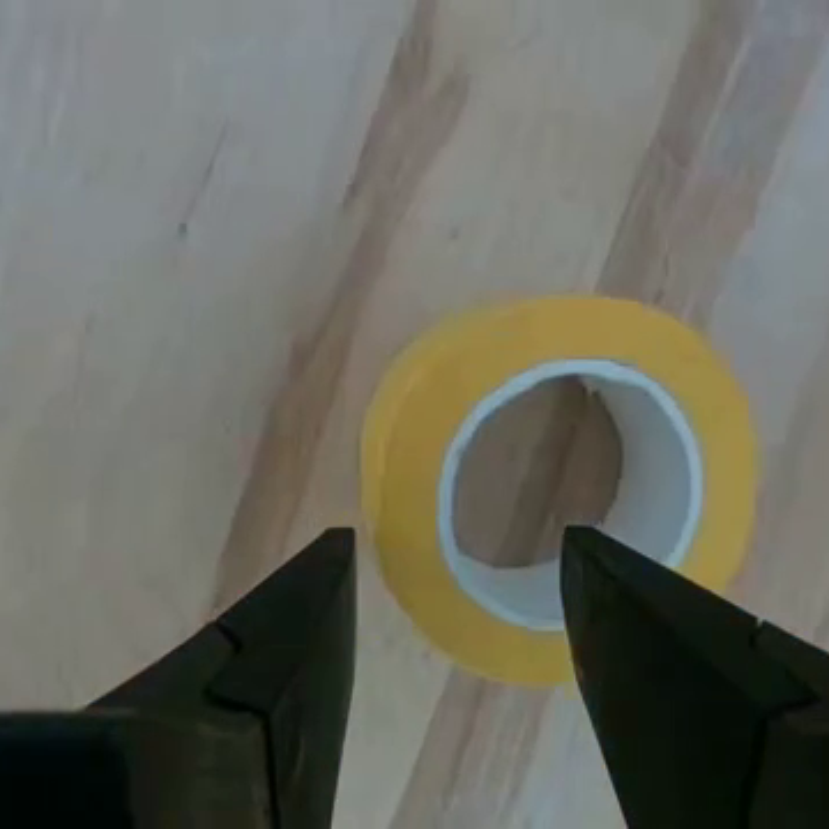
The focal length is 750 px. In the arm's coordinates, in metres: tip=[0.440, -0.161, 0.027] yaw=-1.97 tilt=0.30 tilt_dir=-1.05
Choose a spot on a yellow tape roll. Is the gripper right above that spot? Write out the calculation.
Yellow tape roll: at (484, 609)
Going straight down, the gripper lands at: (449, 547)
Offset right in the image ≈ 0.006 m
Offset up in the image ≈ -0.011 m
Image right, in the arm's axes = (cos(yaw), sin(yaw)) = (cos(-1.97), sin(-1.97)) = (-0.389, -0.921)
Image up, in the arm's axes = (-sin(yaw), cos(yaw)) = (0.921, -0.389)
Move = offset right × image right + offset up × image up = 0.006 × (-0.389, -0.921) + (-0.011) × (0.921, -0.389) = (-0.012, -0.001) m
New position = tip + move = (0.440, -0.161) + (-0.012, -0.001) = (0.428, -0.162) m
Distance to move = √((-0.012)² + (-0.001)²) = 0.012 m
Lined up (within 0.02 m)? 0.012 < 0.02, so yes
